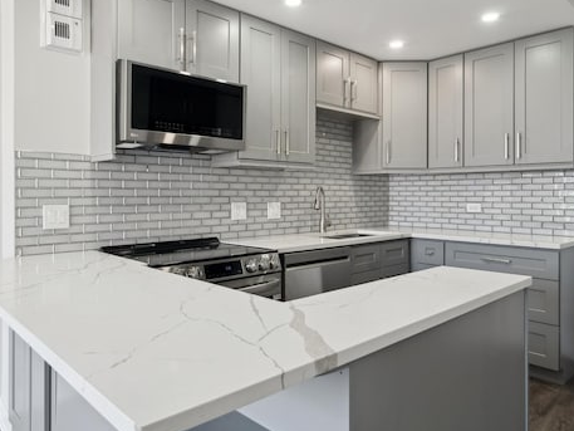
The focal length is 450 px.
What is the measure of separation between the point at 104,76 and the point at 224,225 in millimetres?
1262

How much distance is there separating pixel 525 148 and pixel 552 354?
148cm

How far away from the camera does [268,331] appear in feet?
3.16

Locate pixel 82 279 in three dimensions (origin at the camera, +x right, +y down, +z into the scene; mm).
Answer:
(-756, 235, 1658)

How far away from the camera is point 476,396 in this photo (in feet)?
4.44

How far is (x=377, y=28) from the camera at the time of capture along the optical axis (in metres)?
3.15

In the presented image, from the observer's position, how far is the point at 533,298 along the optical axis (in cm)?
309

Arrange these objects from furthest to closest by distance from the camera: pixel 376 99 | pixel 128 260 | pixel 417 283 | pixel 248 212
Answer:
pixel 376 99 → pixel 248 212 → pixel 128 260 → pixel 417 283

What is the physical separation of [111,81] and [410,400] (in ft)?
6.85

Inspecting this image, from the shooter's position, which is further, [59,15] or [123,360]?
[59,15]

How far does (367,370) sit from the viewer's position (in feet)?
3.15

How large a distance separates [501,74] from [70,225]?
3.25 meters

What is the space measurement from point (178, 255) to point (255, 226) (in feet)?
3.20

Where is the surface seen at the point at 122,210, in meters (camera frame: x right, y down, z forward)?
(-0.99, -0.03, 2.68)

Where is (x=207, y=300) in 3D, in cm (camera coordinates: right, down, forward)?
(-22, 24, 126)

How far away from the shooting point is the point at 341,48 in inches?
140

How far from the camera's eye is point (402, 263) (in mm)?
3685

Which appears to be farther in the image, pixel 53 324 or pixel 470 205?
pixel 470 205

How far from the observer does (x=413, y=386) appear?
43.1 inches

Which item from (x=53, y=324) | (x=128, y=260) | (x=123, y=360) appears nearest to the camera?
(x=123, y=360)

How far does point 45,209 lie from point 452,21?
2.84 metres

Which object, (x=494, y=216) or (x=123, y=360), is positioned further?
(x=494, y=216)

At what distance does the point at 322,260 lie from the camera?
3.03 meters
